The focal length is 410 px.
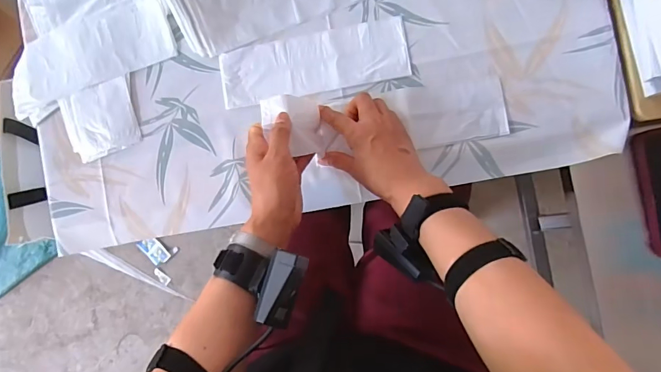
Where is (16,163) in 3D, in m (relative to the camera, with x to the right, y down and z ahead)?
(-0.674, -0.047, 0.852)

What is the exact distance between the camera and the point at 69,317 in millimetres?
1102

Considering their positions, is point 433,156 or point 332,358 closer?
point 332,358

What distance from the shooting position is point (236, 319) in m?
0.381

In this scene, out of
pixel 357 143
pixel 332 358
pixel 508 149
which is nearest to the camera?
pixel 332 358

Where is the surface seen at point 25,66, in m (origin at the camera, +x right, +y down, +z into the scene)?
(-0.438, -0.171, 0.572)

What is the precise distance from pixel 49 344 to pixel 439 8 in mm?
1259

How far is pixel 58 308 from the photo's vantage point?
110.1 cm

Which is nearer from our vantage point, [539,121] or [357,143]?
[357,143]

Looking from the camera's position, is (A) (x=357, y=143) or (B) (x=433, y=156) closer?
(A) (x=357, y=143)

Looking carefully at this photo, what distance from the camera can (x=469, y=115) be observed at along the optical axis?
21.46 inches

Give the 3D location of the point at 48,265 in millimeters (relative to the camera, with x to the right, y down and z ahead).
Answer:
(-786, 222, 1104)

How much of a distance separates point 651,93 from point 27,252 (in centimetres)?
138.6

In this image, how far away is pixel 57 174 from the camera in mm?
570

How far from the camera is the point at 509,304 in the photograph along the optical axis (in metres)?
0.333

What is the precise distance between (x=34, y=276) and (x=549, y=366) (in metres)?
1.283

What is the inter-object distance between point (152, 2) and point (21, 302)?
1.018m

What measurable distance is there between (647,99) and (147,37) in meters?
0.657

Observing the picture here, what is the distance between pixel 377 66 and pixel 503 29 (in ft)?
0.560

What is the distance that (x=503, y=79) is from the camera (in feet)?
1.816

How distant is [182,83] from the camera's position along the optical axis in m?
0.565

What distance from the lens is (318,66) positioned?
560 mm

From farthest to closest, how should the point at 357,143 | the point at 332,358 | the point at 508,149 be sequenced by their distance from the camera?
the point at 508,149 → the point at 357,143 → the point at 332,358
